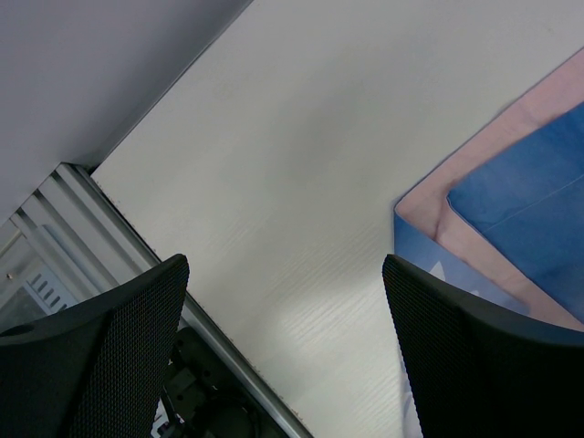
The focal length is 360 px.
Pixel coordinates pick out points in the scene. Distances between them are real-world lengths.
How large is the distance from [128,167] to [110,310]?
308 mm

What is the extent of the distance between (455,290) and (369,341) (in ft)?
0.799

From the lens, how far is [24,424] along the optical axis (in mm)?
62

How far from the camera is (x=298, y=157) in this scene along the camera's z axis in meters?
0.332

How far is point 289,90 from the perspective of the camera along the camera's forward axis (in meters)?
0.330

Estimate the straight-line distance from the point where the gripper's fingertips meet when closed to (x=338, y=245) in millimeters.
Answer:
187

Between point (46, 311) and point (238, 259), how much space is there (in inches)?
8.76

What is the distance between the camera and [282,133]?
0.334 metres

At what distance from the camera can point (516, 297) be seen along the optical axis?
302 millimetres

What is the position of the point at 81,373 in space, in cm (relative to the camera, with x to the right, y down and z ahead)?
(-4.4, 3.2, 7.4)

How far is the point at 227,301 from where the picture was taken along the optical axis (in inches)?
13.82

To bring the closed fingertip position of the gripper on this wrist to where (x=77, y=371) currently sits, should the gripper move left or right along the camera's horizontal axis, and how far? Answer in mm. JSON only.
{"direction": "left", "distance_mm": 41}

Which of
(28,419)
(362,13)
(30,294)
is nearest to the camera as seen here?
(28,419)

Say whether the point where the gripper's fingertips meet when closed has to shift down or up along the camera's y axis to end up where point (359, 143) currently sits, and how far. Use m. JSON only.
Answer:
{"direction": "up", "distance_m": 0.088}

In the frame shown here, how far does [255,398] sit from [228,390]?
28 millimetres

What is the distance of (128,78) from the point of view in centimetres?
34.7

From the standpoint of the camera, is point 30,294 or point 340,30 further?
point 30,294

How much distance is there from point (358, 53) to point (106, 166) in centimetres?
27.1

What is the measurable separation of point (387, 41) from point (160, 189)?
0.832ft

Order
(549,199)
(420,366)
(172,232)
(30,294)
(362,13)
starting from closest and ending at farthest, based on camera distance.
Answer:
1. (420,366)
2. (549,199)
3. (362,13)
4. (172,232)
5. (30,294)

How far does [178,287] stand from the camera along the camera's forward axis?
13.7 cm

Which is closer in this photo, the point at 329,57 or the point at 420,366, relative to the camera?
the point at 420,366

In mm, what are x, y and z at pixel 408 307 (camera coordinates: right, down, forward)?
(40, 30, 124)

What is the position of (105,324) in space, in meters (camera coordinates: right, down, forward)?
(-0.044, 0.024, 0.084)

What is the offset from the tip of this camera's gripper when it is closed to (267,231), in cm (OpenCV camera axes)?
(-2.0, -0.8, 19.2)

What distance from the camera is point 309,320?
0.339 metres
